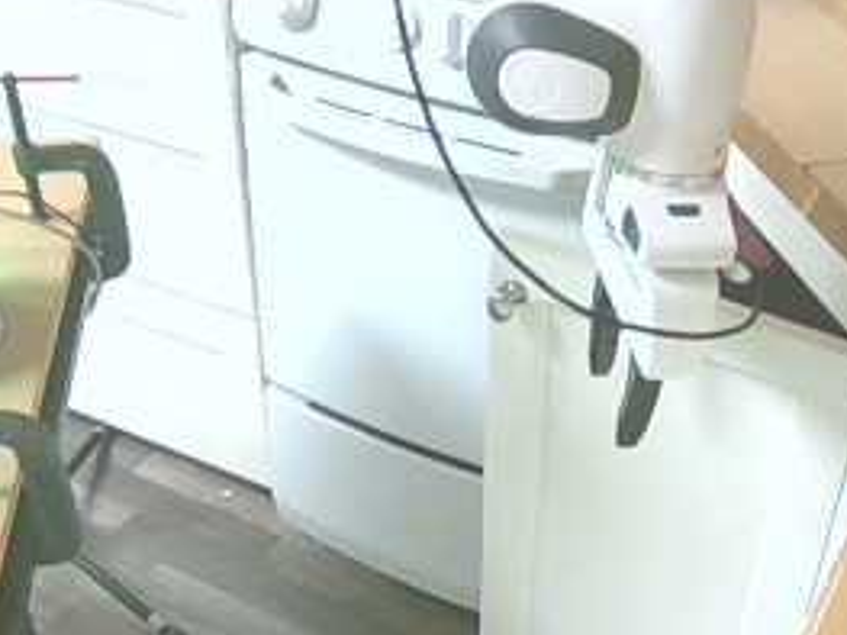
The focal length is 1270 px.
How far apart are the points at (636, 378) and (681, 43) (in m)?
0.24
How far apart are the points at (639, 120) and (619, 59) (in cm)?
4.8
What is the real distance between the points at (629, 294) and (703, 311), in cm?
7.1
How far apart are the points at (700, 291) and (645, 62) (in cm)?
14.7
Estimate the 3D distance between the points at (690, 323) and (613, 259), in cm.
11.0
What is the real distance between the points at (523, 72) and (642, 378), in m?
0.24
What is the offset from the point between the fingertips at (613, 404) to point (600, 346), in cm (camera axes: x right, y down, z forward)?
-0.9, -4.5, 1.1
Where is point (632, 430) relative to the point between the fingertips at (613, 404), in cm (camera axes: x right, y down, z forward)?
1.1, 1.8, -4.2
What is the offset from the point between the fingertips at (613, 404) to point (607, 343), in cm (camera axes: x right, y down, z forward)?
-0.4, -4.7, 1.1
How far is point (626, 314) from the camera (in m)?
0.87
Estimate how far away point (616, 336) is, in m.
0.98
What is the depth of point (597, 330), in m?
0.97
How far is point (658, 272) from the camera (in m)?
0.80
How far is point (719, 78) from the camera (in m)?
0.77
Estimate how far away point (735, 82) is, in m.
0.78
